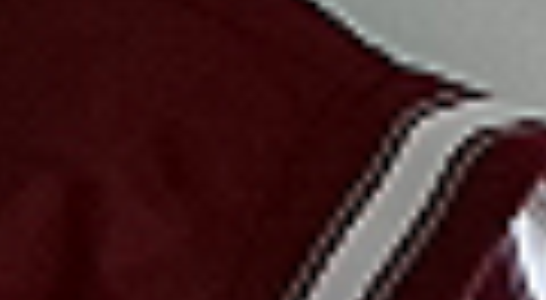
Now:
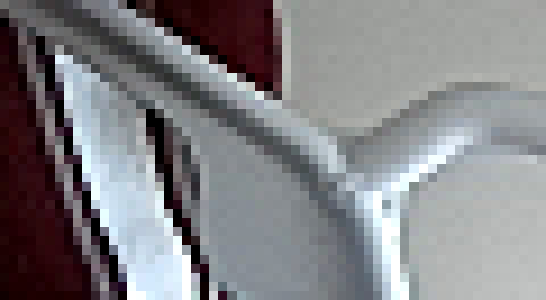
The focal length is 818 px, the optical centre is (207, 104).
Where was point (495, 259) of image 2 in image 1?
out of view
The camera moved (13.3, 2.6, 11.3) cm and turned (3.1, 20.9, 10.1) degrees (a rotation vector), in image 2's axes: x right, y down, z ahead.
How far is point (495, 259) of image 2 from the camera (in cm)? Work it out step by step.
Match in image 1: out of view, so can't triangulate
Depth by eye ~ 18.0 cm
